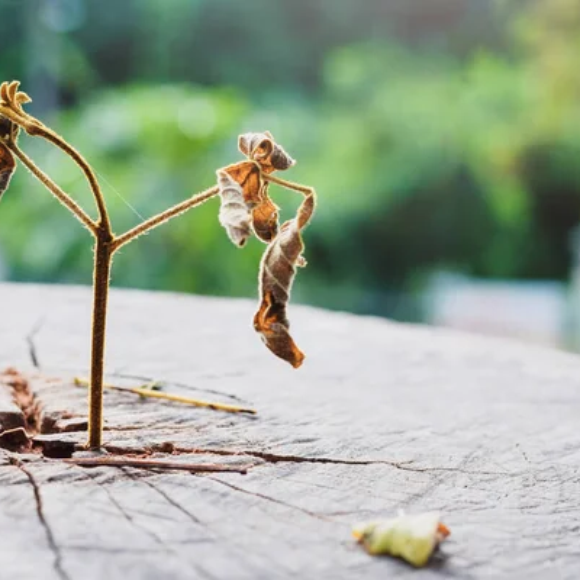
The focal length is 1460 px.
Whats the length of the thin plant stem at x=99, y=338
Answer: 6 cm
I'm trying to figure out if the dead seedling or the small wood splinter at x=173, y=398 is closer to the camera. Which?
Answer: the dead seedling
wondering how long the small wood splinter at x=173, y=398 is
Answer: 6 cm
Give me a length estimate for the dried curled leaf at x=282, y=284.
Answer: 4 cm
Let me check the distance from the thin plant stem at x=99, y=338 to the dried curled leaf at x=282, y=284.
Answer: 6 cm
